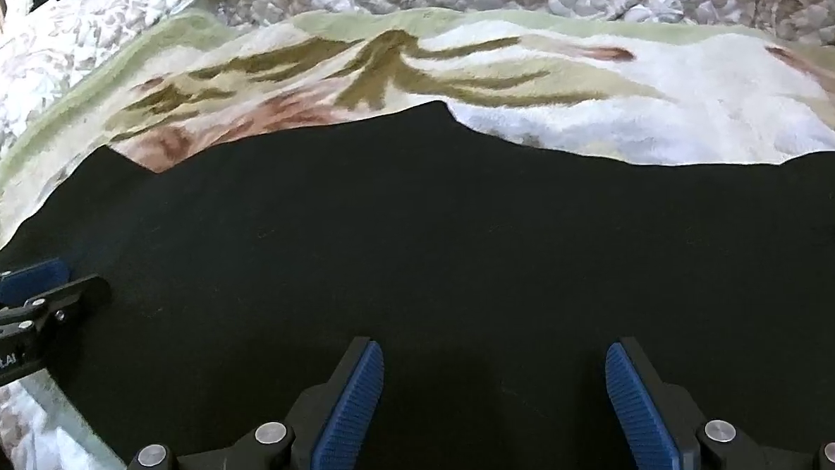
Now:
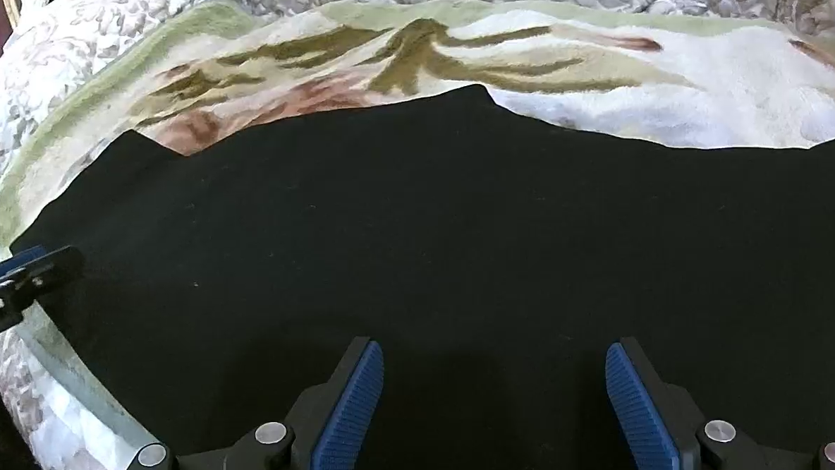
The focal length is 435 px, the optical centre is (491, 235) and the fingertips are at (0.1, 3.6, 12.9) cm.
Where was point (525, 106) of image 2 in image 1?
[488, 121]
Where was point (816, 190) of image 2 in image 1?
[791, 205]
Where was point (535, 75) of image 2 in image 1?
[501, 89]
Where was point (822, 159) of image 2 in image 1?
[796, 175]
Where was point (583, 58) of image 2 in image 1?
[550, 70]
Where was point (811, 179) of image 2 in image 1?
[785, 194]
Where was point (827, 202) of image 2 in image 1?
[799, 221]
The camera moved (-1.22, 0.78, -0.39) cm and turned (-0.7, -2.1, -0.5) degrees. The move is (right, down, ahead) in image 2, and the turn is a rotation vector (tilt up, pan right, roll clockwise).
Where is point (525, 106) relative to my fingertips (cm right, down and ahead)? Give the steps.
In image 1: (488, 121)
Lens distortion: small
With the camera's turn undone = (488, 121) rotated by (0.7, 2.1, 0.5) degrees = (505, 115)
Shift in x = 505 - 525 = -20 px
Pixels from centre = 505 - 491 = 14 px
Depth = (focal length · move right - pixels from centre · move ahead) / shift = (435 · (-1.22) - 14 · (-0.39)) / (-20) = (-530.7 - (-5.46)) / (-20) = -525.24 / (-20) = 26.3 cm
Right of the camera ≈ 2.1 cm
Down from the camera ≈ -8.1 cm
Offset = (right, down, depth) - fingertips = (2.1, -8.1, 26.3) - (0.1, 3.6, 12.9) = (2.0, -11.7, 13.4) cm
Would closing now pinch that exact spot? no
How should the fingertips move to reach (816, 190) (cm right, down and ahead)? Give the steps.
In image 1: (791, 205)
Lens distortion: too large to triangulate
Depth by eye ≈ 14.8 cm
Right of the camera ≈ 14.0 cm
Down from the camera ≈ -1.9 cm
Offset = (right, down, depth) - fingertips = (14.0, -1.9, 14.8) - (0.1, 3.6, 12.9) = (13.9, -5.5, 1.9) cm
Would closing now pinch that exact spot? no
